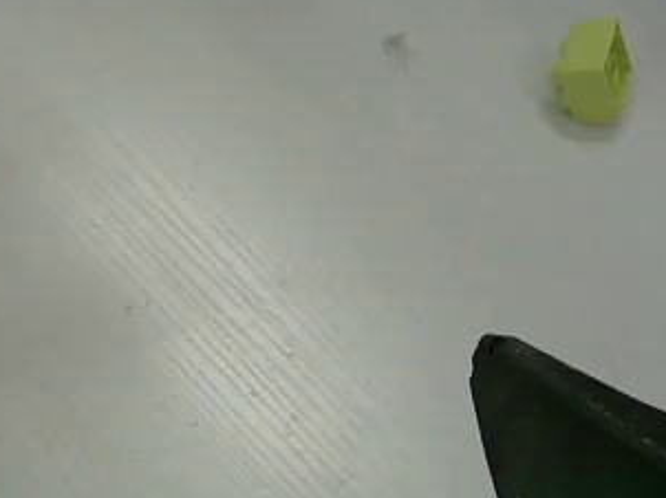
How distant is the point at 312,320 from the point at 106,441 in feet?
0.292

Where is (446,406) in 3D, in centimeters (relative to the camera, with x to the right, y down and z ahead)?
(4.0, 5.7, 32.6)

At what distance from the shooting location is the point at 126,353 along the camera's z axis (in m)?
0.319

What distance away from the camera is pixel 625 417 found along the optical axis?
0.352ft

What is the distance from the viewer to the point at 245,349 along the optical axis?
1.069 ft

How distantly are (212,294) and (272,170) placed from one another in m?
0.063

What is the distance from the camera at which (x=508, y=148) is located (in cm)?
38.7

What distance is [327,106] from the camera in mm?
386

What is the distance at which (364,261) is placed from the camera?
0.351m

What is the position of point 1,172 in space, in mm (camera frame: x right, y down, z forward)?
(-139, -32, 349)

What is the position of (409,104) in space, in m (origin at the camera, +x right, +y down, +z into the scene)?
(0.033, -0.064, 0.392)

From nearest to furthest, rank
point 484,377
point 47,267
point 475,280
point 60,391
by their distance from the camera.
point 484,377
point 60,391
point 47,267
point 475,280

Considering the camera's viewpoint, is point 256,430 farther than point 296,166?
No

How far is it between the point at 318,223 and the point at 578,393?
0.244 m

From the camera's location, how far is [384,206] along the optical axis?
365 mm

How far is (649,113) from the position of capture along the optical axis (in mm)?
406

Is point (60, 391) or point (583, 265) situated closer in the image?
point (60, 391)

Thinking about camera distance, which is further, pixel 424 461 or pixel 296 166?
pixel 296 166

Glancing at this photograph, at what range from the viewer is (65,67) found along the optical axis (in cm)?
38.0

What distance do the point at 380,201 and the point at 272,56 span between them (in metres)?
0.089

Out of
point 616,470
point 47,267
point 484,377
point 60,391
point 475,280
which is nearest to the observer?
point 616,470

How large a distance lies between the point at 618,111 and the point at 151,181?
20.2 centimetres

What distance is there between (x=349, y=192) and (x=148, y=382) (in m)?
0.115
